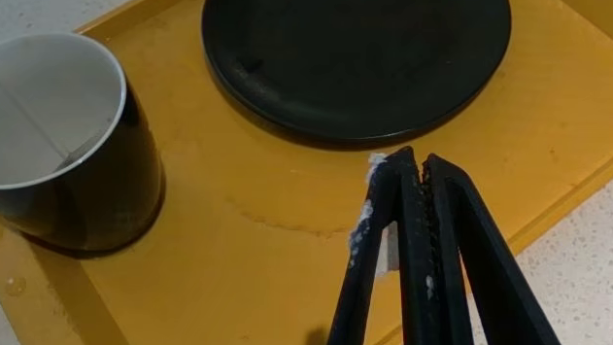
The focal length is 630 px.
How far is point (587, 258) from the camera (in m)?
0.36
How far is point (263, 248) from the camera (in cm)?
36.3
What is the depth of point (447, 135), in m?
0.40
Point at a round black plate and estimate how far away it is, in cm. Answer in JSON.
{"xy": [357, 15], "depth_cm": 43.9}
